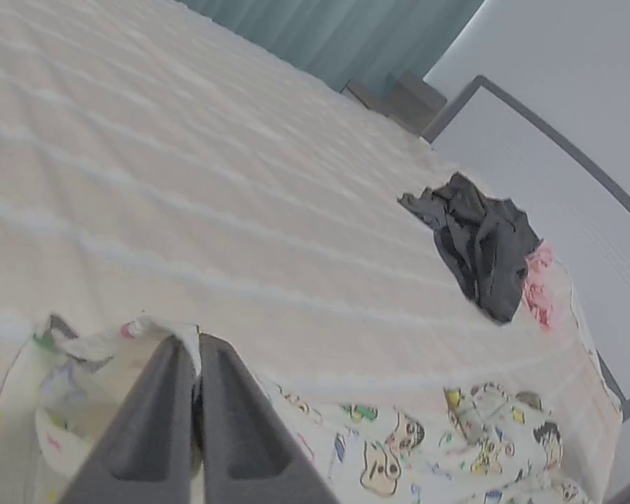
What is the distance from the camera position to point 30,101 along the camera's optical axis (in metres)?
0.236

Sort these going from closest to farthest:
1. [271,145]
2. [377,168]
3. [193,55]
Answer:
[271,145]
[193,55]
[377,168]

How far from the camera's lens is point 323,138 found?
2.470 ft

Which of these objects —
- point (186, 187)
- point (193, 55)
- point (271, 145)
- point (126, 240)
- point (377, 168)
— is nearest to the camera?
point (126, 240)

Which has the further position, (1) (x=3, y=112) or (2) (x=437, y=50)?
(2) (x=437, y=50)

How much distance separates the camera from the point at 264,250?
0.355 metres

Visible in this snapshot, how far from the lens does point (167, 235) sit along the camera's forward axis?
0.896 ft

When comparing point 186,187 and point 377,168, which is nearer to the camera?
point 186,187

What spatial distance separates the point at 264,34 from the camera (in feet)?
4.427

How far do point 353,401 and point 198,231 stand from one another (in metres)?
0.190

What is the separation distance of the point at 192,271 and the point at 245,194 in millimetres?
149

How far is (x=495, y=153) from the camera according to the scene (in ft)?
5.230

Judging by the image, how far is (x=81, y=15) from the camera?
15.76 inches

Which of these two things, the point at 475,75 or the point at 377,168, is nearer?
the point at 377,168

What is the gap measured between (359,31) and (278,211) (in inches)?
59.09

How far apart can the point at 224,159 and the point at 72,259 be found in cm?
25.2

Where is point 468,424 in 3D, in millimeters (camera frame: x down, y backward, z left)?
(181, -382, -164)

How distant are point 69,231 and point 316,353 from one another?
0.704ft

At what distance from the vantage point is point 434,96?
5.948 feet

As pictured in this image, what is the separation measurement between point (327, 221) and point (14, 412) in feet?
1.362

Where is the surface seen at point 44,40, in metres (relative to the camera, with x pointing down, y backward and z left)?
(-0.242, -0.298, 0.313)

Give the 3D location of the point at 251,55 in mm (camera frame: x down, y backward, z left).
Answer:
(-537, -900, 155)

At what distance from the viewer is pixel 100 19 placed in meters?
0.429
